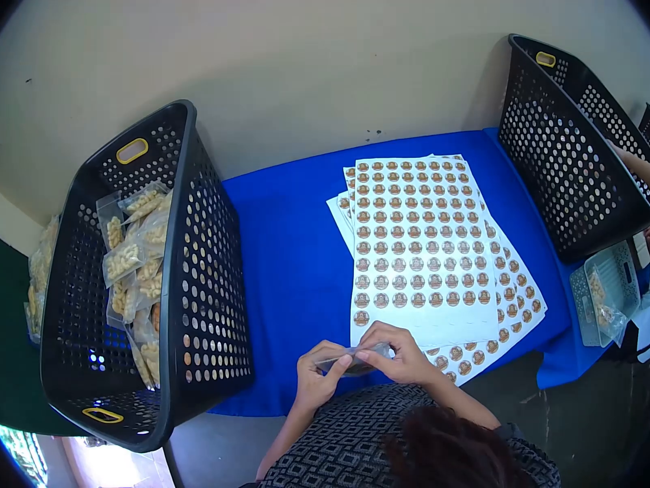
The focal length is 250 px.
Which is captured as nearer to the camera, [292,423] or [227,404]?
[292,423]

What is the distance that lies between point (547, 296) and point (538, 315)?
5.8 cm

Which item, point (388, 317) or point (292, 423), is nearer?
point (292, 423)

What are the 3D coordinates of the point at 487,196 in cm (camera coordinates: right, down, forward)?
(41.7, -11.7, 53.2)

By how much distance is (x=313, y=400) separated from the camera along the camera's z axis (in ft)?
0.912

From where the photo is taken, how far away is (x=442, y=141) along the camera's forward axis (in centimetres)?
62.5

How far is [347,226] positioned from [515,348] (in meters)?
0.492

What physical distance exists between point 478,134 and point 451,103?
0.437ft

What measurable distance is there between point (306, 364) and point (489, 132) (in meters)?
0.788

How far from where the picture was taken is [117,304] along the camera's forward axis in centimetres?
43.6

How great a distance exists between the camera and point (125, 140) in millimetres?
374

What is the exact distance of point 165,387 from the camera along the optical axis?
0.162 metres

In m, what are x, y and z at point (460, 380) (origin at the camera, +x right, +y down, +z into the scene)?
(0.271, 0.276, 0.392)

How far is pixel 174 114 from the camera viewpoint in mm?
369

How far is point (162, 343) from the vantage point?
0.183 meters

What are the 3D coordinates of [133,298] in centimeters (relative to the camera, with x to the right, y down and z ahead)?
(-43.8, 12.9, 43.9)

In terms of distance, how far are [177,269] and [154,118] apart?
346mm

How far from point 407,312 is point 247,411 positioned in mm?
408

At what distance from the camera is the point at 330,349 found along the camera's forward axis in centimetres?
29.6

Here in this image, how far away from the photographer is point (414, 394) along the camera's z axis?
33.8 cm
